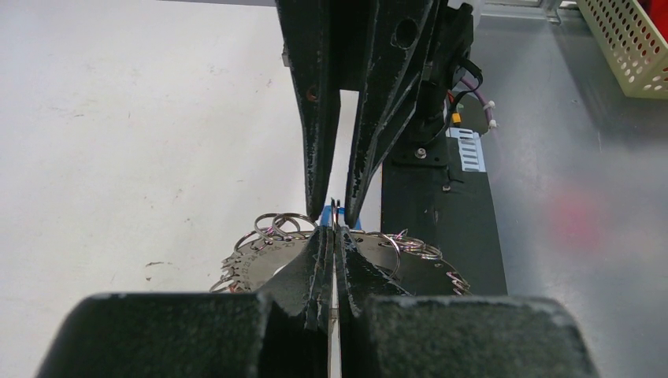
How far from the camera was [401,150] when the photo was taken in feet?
1.389

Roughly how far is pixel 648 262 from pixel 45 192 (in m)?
0.671

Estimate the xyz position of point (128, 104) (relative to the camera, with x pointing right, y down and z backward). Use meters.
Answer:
(-0.289, -0.120, -0.464)

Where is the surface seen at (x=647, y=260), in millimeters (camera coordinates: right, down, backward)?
(328, 72, -359)

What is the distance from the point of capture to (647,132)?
457 mm

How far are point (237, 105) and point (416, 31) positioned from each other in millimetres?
389

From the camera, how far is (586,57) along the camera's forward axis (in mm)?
539

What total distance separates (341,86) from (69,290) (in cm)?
35.3

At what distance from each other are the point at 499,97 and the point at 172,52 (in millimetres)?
493

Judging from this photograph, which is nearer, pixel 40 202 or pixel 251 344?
pixel 251 344

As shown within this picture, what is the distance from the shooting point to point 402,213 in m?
0.384

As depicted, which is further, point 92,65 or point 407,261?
point 92,65

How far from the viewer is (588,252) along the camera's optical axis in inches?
14.28

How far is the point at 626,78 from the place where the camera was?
19.23 inches

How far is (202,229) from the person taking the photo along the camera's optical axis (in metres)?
0.370

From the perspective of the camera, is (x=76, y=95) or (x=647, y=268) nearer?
(x=647, y=268)

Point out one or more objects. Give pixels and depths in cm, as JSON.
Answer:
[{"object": "perforated basket", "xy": [630, 39], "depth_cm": 48.3}]

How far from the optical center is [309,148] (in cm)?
14.2
